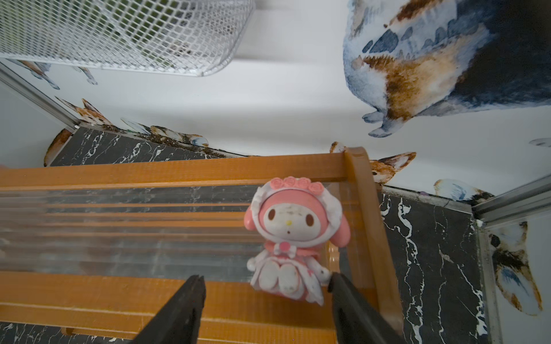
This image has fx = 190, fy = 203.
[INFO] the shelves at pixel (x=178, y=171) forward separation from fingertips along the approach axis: 8 cm
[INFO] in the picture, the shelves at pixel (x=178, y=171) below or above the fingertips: above
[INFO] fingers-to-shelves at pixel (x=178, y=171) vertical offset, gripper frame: up by 2 cm
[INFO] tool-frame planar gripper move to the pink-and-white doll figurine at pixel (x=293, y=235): right by 1 cm and up by 2 cm
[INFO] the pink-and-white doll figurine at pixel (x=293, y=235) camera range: 10 cm
